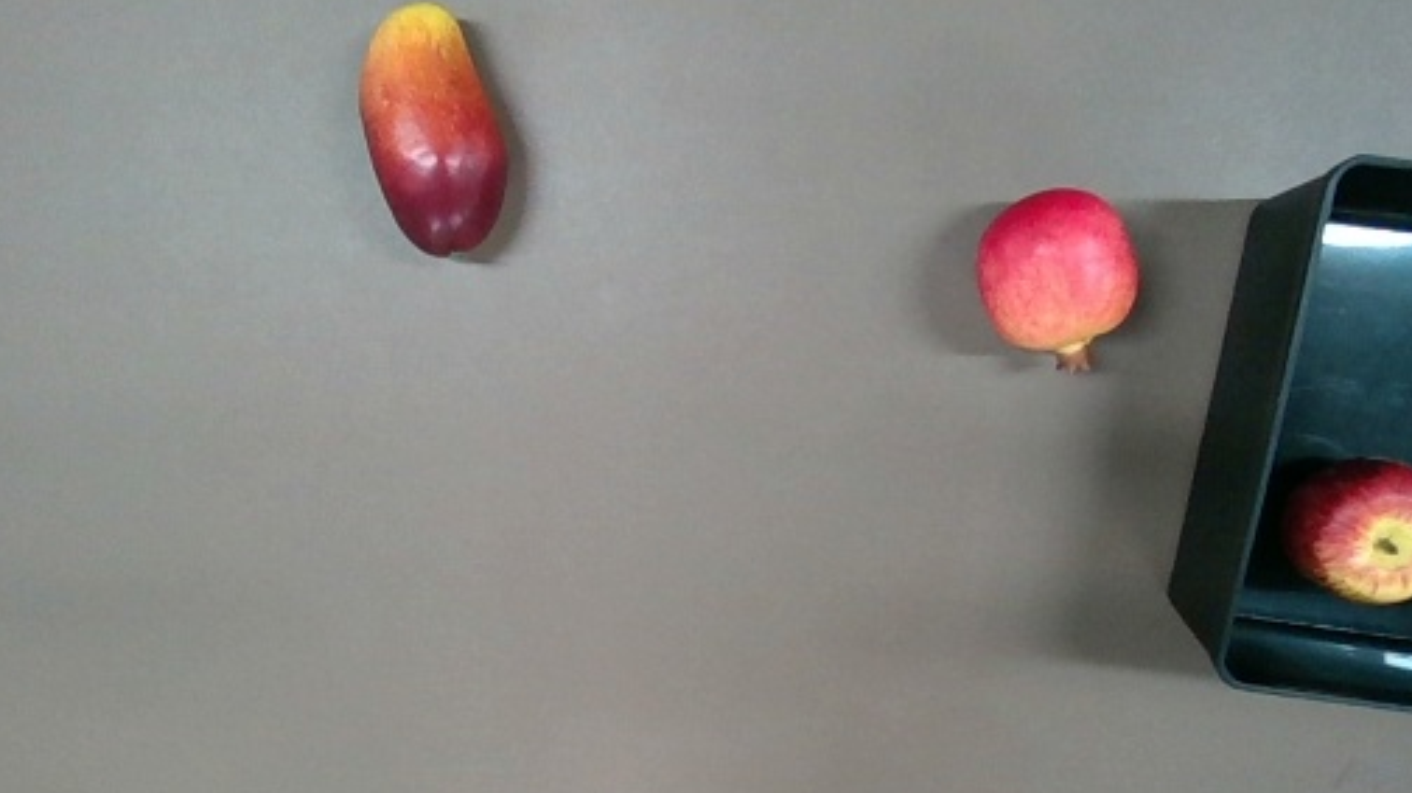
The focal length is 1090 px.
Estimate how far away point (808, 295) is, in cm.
58.4
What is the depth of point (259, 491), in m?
0.632
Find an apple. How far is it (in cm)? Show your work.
Pixel: (1374, 528)
Edges: (1371, 463), (1371, 603)
Size in the image = 603 - 463 = 140 px
Actual size: about 6.9 cm
Distance from the camera = focal length * actual size / size in the image = 1090 * 6.9 / 140 = 53.7 cm
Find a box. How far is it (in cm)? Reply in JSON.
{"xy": [1239, 441], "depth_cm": 52.5}
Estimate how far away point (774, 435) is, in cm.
60.2
